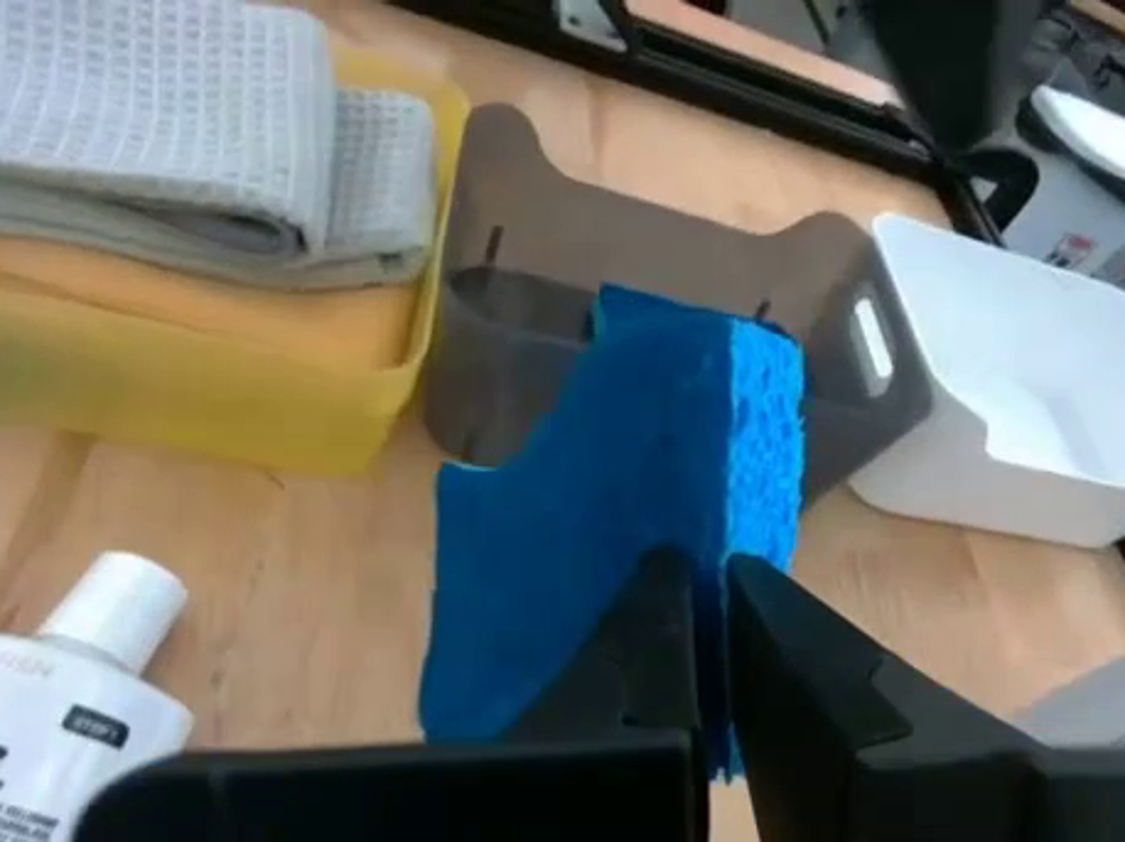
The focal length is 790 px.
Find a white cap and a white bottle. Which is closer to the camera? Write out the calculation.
White cap: at (116, 612), depth ≈ 20.9 cm
White bottle: at (8, 722), depth ≈ 18.2 cm
Depths: 18.2 < 20.9
Closer: white bottle
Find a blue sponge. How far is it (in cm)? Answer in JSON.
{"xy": [657, 465], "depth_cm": 11.1}
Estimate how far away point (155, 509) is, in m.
0.257
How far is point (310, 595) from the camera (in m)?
0.259
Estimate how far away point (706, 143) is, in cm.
55.4
